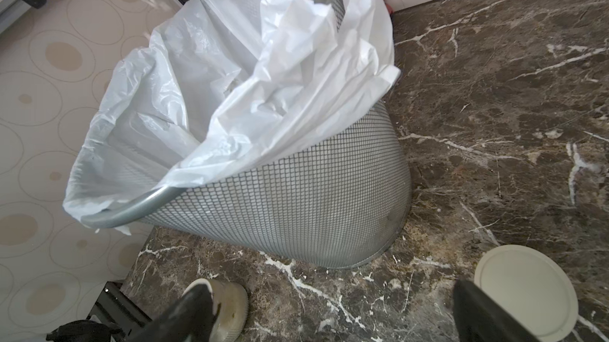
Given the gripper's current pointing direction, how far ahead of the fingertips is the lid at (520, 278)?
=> 0.107 m
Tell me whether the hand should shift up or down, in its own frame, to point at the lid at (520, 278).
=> Down
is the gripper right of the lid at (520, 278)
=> No
